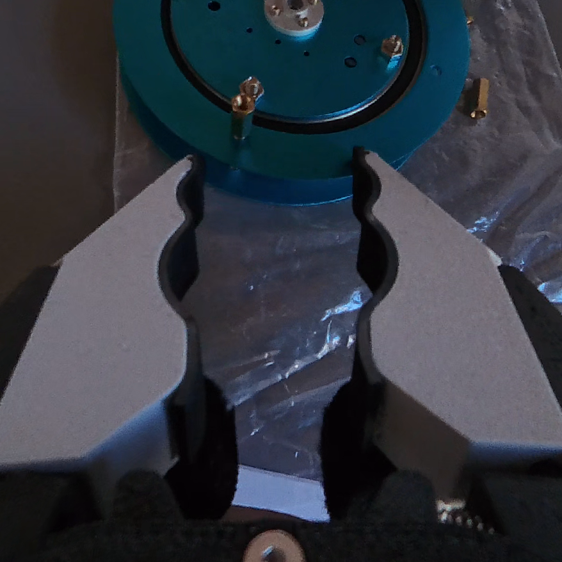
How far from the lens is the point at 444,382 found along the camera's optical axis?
0.075 m

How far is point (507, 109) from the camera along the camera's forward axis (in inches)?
7.62

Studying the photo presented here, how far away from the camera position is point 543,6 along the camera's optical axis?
207 millimetres

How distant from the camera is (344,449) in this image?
0.160m

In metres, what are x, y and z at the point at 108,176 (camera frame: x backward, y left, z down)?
(-0.169, 0.058, -0.036)

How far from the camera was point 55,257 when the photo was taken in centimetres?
16.1

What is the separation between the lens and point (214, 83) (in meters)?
0.152

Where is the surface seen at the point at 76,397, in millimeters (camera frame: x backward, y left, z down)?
(-73, 28, 15)

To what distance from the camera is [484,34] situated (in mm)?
200

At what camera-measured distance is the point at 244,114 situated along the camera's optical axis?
5.61 inches

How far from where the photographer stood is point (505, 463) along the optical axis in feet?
0.219

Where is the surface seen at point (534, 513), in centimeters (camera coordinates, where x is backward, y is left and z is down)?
(-6.2, -2.8, 2.5)

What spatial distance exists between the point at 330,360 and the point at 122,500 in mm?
108
